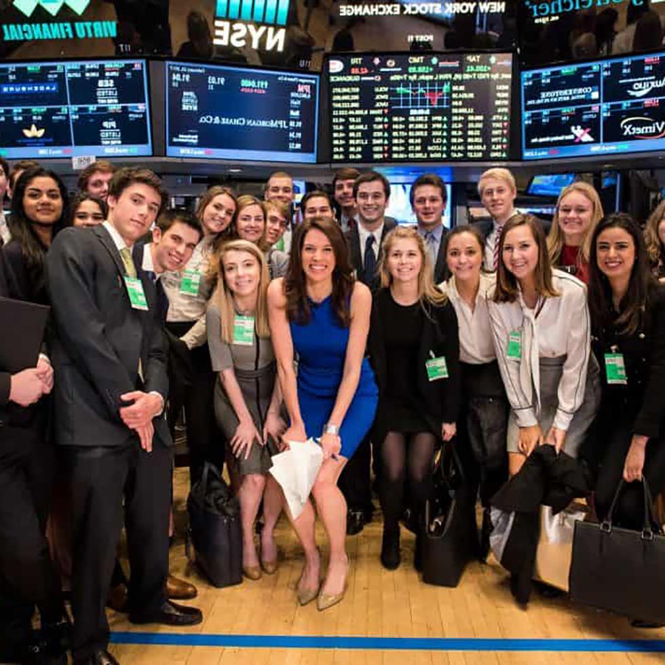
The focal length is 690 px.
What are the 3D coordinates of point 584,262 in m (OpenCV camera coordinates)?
(1.26, -0.35, 3.44)

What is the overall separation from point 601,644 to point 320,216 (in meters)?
2.08

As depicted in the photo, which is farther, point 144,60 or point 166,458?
point 144,60

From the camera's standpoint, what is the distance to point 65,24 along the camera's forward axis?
5.18 meters

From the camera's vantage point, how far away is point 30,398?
2.19m

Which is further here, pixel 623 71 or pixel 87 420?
pixel 623 71

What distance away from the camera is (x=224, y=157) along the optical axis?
5.03m

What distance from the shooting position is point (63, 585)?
3045 mm

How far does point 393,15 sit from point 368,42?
271 mm

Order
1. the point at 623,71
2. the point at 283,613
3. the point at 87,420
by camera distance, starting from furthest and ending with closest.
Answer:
the point at 623,71 → the point at 283,613 → the point at 87,420

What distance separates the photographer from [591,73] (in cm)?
480

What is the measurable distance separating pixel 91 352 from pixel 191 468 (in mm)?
1442

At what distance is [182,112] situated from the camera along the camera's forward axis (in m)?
4.95

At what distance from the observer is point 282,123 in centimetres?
512

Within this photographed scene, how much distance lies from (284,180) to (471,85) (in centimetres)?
172

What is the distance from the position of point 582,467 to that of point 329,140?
328 cm

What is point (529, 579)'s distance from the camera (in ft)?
9.61

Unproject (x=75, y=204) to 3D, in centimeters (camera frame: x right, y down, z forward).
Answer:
(-118, -59, 318)

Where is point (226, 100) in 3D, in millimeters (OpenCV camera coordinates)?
(-769, -1688, 5027)

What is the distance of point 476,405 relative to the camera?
3244 millimetres

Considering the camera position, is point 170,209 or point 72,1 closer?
point 170,209

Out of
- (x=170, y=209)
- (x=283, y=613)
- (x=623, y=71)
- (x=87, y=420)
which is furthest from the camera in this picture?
(x=623, y=71)

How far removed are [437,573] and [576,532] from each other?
705mm
